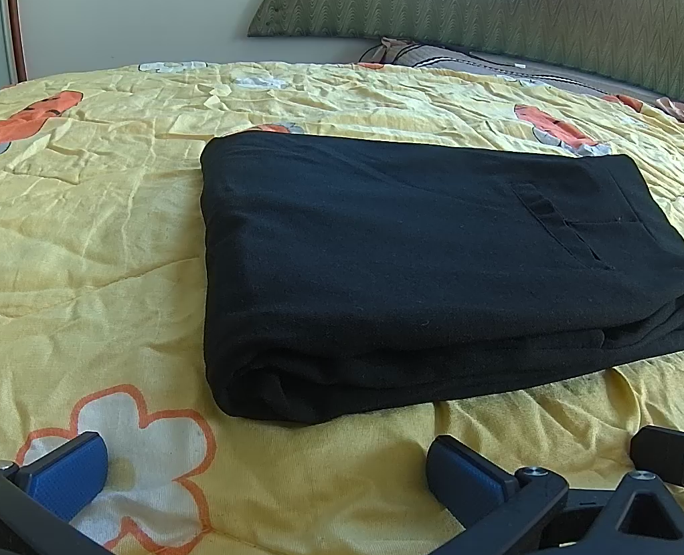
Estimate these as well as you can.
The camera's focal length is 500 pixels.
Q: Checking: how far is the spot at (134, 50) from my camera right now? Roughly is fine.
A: approx. 129cm
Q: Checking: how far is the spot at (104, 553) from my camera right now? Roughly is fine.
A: approx. 6cm
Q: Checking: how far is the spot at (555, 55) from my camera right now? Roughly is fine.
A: approx. 142cm
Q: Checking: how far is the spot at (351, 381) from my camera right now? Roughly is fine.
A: approx. 15cm
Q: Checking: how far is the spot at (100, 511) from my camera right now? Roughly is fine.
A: approx. 11cm
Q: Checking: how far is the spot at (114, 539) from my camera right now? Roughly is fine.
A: approx. 11cm
